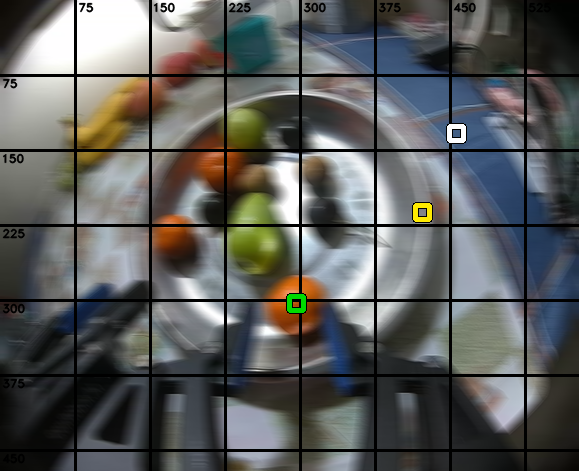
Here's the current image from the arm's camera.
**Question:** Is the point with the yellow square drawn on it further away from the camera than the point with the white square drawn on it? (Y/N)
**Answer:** N

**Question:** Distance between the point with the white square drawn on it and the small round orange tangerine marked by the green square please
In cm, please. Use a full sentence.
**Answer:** A straight line from the point with the white square drawn on it to the small round orange tangerine marked by the green square would be 23.3cm long.

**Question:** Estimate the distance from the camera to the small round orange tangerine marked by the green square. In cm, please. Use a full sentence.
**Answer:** In this image, the depth of the small round orange tangerine marked by the green square is roughly 11.9cm.

